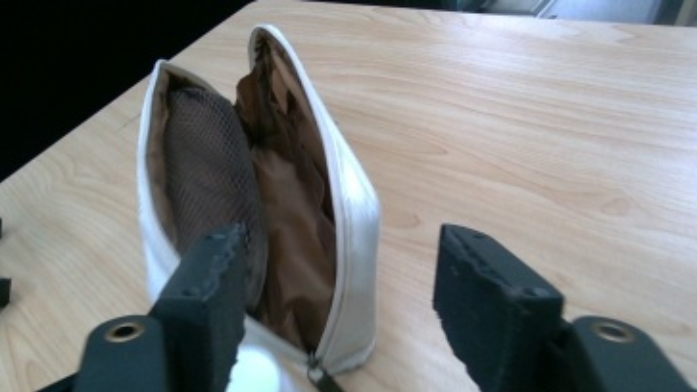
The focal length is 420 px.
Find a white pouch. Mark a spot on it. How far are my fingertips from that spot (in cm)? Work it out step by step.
Where the fingertips would meet: pixel (339, 254), depth ≈ 11.2 cm
White pouch: pixel (288, 187), depth ≈ 29.3 cm
Forward = object depth − fingertip depth = 29.3 − 11.2 = 18.1 cm
Right of the fingertips ≈ -2.1 cm
Down from the fingertips ≈ -3.6 cm
Distance = √(forward² + right² + down²) = √(18.1² + (-2.1)² + (-3.6)²) = 18.6 cm
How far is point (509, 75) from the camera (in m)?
0.327
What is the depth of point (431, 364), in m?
0.204
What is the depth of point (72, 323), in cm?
28.9
